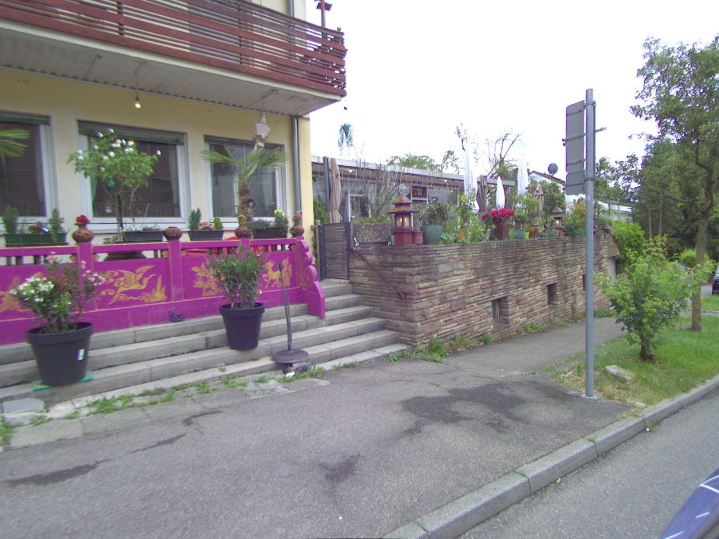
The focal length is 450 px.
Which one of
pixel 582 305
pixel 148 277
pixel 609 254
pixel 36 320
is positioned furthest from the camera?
pixel 609 254

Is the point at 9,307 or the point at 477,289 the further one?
the point at 477,289

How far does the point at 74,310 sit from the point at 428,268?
479 centimetres

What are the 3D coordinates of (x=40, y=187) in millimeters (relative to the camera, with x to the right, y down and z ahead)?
(-4588, -1140, 6365)

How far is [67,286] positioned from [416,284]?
447 centimetres

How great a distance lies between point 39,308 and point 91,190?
3.03m

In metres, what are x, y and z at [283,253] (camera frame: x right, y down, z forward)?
(-1.18, -0.25, 6.96)

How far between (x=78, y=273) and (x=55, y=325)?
3.25 feet

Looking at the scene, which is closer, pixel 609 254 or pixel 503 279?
pixel 503 279

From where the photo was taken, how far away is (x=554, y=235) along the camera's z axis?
37.1 ft

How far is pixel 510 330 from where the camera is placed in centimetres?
919

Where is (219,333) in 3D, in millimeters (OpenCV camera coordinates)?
(-1799, 794, 5748)

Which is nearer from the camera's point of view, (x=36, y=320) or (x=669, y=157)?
(x=36, y=320)

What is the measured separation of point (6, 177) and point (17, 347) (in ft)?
20.6

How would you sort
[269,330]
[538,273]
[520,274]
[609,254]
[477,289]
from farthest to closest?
[609,254] → [538,273] → [520,274] → [477,289] → [269,330]

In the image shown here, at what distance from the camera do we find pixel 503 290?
29.7ft

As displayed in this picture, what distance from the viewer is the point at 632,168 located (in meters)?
9.74

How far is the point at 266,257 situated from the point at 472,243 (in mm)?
4073

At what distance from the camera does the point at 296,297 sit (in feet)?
23.1

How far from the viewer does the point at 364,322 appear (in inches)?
274

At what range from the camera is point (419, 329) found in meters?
6.77

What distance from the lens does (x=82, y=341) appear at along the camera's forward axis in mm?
5010

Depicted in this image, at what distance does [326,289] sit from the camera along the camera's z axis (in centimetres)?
756
